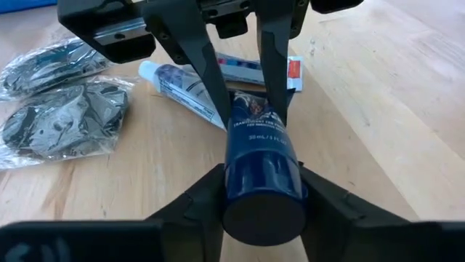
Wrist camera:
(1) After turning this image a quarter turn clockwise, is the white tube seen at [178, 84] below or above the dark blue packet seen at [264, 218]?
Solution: above
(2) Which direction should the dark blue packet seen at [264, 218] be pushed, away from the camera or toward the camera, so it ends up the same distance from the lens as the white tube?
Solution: away from the camera
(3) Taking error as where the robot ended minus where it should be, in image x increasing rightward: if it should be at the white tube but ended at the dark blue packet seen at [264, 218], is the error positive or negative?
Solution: positive
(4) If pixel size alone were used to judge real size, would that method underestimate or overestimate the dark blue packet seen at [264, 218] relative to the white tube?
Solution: overestimate
